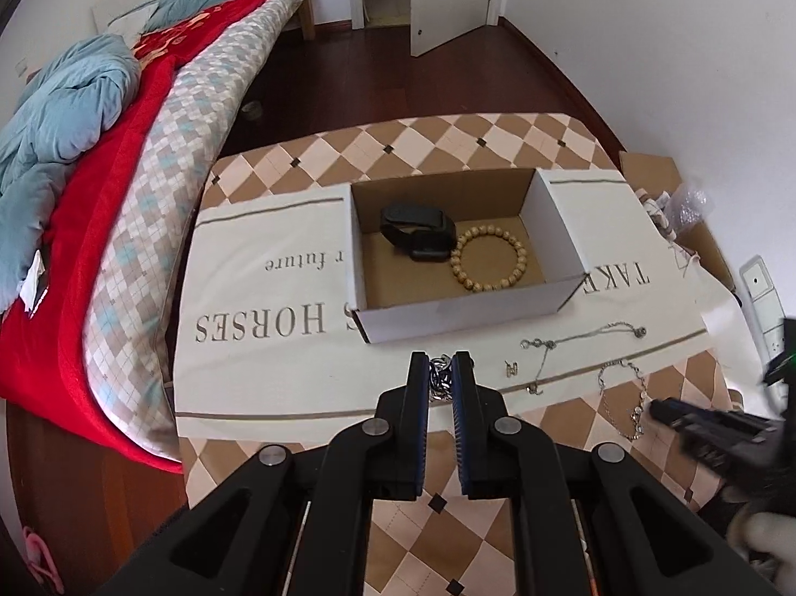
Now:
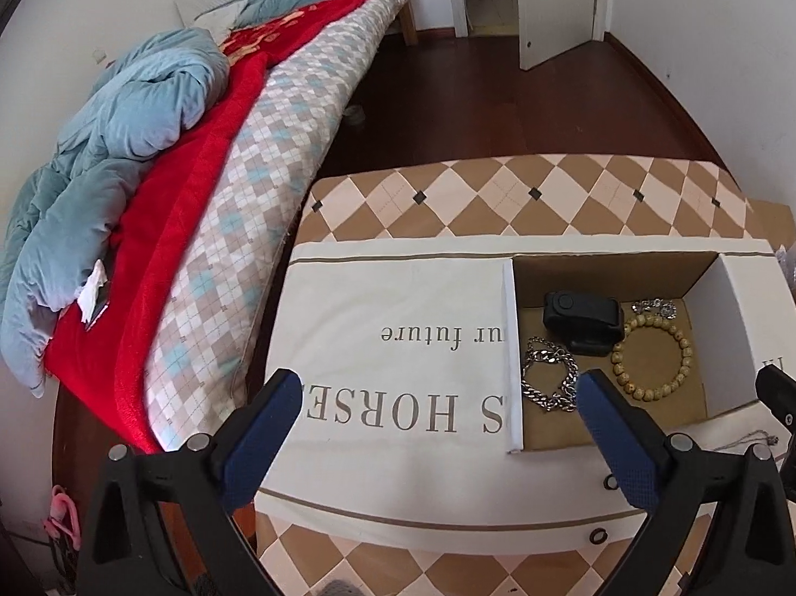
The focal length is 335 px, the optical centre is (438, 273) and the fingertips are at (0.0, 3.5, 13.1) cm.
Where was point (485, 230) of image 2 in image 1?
[345, 180]
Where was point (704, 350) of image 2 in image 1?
[541, 253]
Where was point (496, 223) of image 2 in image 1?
[354, 173]
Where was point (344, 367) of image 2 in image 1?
[238, 296]
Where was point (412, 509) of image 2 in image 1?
[297, 403]
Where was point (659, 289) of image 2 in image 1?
[491, 206]
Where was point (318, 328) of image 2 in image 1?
[218, 270]
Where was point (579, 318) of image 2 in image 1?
[406, 224]
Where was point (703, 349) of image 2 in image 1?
[540, 253]
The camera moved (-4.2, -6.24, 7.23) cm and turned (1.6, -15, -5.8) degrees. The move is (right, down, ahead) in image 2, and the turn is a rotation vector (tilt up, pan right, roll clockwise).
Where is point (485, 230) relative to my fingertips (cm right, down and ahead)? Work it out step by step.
Same point in image 1: (345, 180)
Lens distortion: too large to triangulate
Estimated depth ≈ 31.3 cm
Right of the camera = (x − centre x) × depth / focal length = (485 − 438) × 31.3 / 335 = 4.4 cm
Down from the camera = (y − centre y) × depth / focal length = (230 − 273) × 31.3 / 335 = -4.0 cm
From the fingertips = (right, down, depth) − fingertips = (4.4, -4.0, 31.3) − (0.0, 3.5, 13.1) = (4.4, -7.5, 18.2) cm
Between the fingers? no
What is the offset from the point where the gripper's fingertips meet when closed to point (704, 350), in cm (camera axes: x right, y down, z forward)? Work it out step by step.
Same point in image 1: (541, 253)
Lens distortion: too large to triangulate
Estimated depth ≈ 20.8 cm
Right of the camera ≈ 22.3 cm
Down from the camera ≈ 6.5 cm
From the fingertips = (right, down, depth) − fingertips = (22.3, 6.5, 20.8) − (0.0, 3.5, 13.1) = (22.3, 3.0, 7.7) cm
Between the fingers? no
